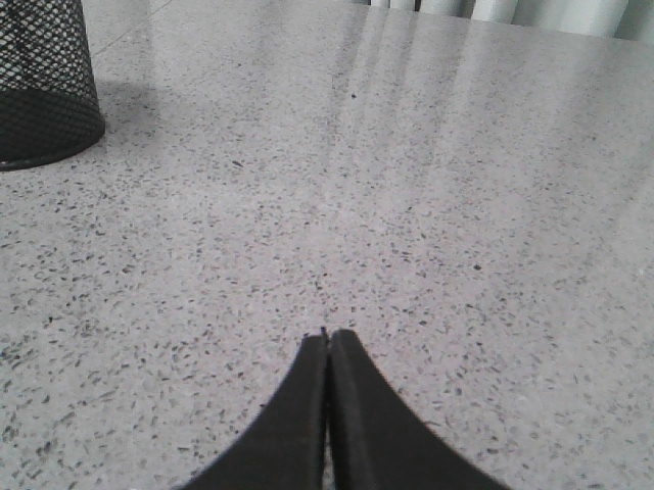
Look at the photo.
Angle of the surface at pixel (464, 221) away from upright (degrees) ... 90
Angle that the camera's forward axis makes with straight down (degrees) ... 51
